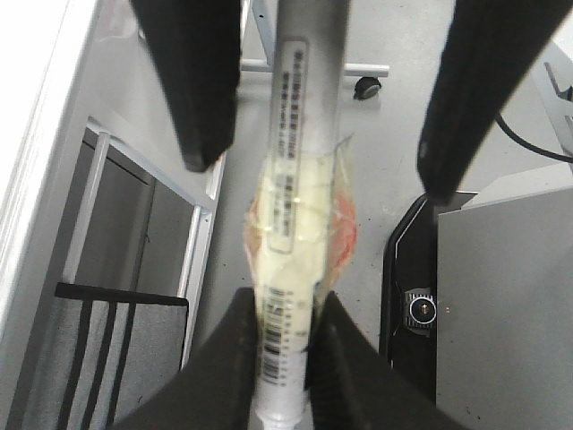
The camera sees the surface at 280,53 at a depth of 0.083 m.
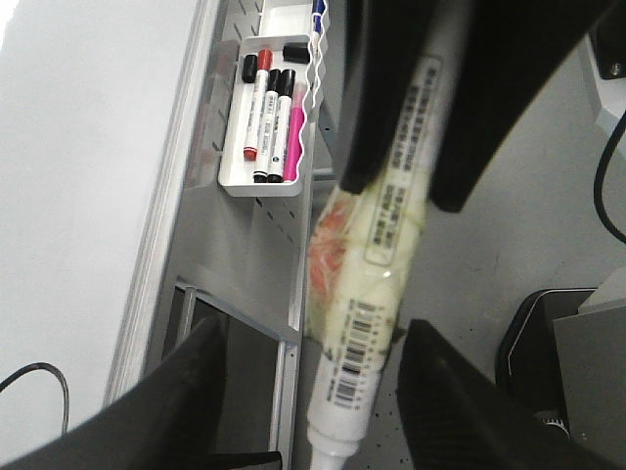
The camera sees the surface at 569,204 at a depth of 1.084 m.
